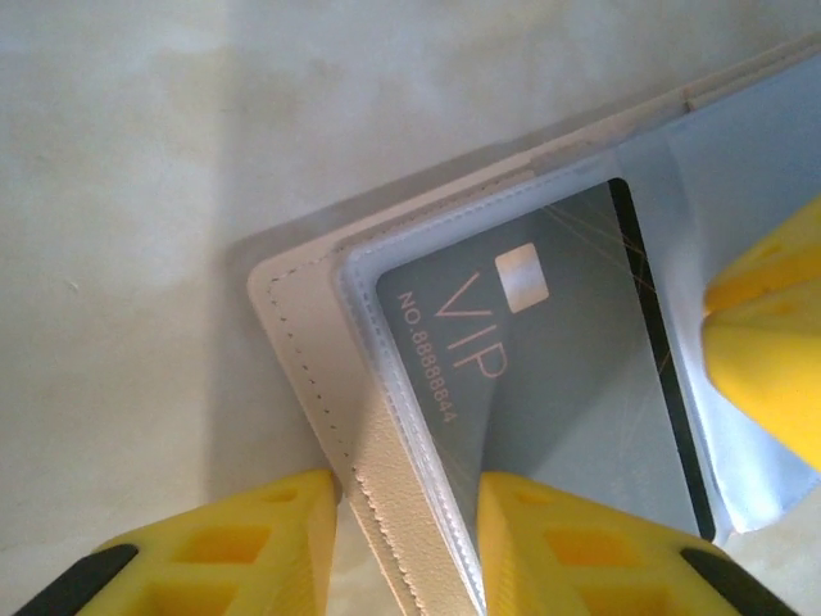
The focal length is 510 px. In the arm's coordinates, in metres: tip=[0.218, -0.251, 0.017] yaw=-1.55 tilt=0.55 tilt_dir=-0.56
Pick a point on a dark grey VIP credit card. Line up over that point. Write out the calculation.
Dark grey VIP credit card: pixel (529, 327)
Going straight down, the gripper lands at: (402, 492)
Error right in the image: about 0.025 m
Error up in the image: about 0.031 m
Image right, in the arm's axes = (cos(yaw), sin(yaw)) = (cos(-1.55), sin(-1.55)) = (0.021, -1.000)
Image up, in the arm's axes = (-sin(yaw), cos(yaw)) = (1.000, 0.021)
Move = error right * image right + error up * image up = 0.025 * (0.021, -1.000) + 0.031 * (1.000, 0.021) = (0.032, -0.024) m
Goal = tip + move = (0.218, -0.251) + (0.032, -0.024) = (0.250, -0.275) m
Length of the move = sqrt(0.032^2 + (-0.024)^2) = 0.040 m
Already lined up (within 0.02 m)? 0.040 >= 0.02, so no
